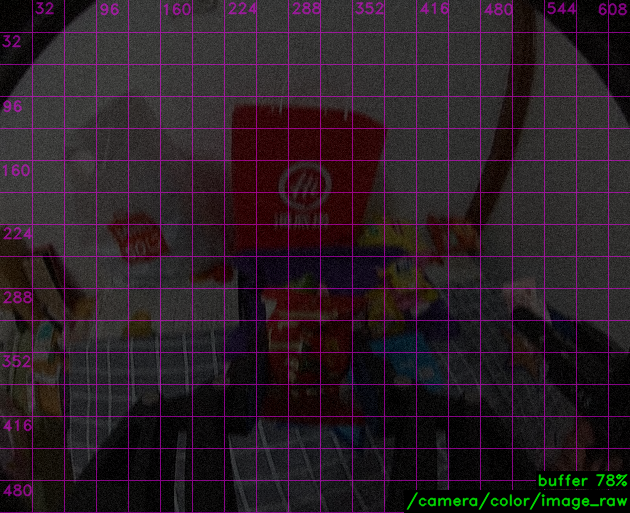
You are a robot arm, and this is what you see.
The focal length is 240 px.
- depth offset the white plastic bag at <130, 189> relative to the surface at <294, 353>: 0.13 m
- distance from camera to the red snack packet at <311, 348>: 0.10 m
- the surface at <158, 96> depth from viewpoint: 0.27 m
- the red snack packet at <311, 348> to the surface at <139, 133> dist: 0.29 m
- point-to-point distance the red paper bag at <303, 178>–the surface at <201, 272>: 0.24 m
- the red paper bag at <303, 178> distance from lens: 0.35 m
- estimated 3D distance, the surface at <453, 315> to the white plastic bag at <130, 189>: 0.56 m
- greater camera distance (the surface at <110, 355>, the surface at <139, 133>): the surface at <110, 355>
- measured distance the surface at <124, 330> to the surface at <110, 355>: 0.05 m
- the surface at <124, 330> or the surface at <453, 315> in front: the surface at <124, 330>
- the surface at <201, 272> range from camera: 0.41 m
